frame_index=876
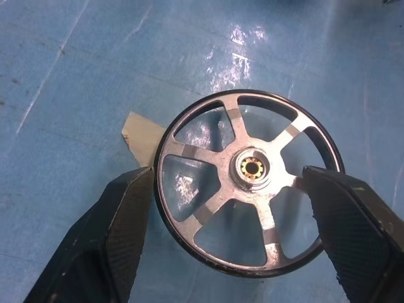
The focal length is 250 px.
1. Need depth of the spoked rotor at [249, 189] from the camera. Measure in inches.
The camera is 4.2 in from the spoked rotor at [249, 189].
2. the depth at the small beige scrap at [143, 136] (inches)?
The small beige scrap at [143, 136] sits about 5.2 in away.
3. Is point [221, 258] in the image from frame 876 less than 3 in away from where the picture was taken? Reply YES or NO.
NO
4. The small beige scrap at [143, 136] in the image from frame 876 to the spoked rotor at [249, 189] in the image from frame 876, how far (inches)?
~2.5 in
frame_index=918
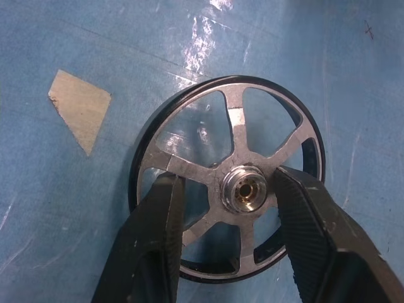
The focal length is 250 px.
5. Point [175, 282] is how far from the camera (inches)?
That's 2.9 in.
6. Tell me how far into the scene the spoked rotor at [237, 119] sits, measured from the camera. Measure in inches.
It's 3.9 in away.
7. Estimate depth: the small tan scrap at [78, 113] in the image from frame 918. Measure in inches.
That's 4.1 in.
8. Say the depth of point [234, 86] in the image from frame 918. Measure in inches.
Around 3.8 in.
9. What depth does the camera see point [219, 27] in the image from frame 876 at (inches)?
It's roughly 6.0 in from the lens.
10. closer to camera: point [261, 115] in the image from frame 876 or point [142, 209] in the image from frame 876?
The nearer one is point [142, 209] in the image from frame 876.
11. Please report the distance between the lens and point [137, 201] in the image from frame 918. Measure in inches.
Depth: 3.8 in.
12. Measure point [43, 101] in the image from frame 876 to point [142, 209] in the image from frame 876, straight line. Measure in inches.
roughly 3.5 in
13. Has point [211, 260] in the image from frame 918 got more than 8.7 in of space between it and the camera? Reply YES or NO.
NO
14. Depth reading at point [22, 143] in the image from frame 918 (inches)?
Looks like 3.9 in.
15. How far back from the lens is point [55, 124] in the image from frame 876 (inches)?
Estimated at 5.0 in.
